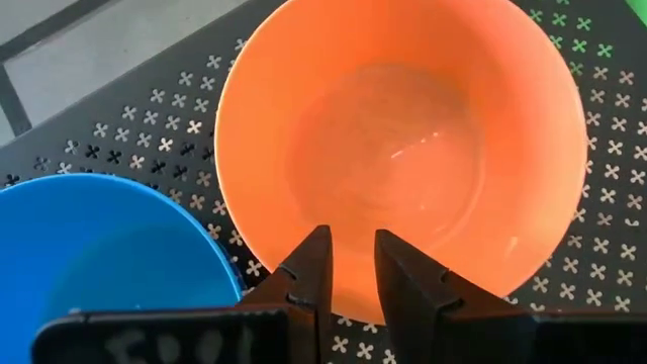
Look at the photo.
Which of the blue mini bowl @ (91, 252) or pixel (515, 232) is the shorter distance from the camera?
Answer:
Pixel (515, 232)
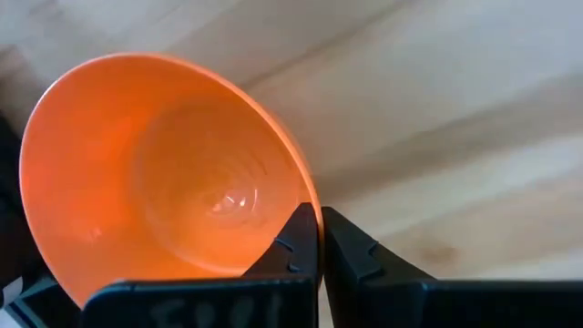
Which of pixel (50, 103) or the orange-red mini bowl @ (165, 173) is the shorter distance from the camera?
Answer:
Pixel (50, 103)
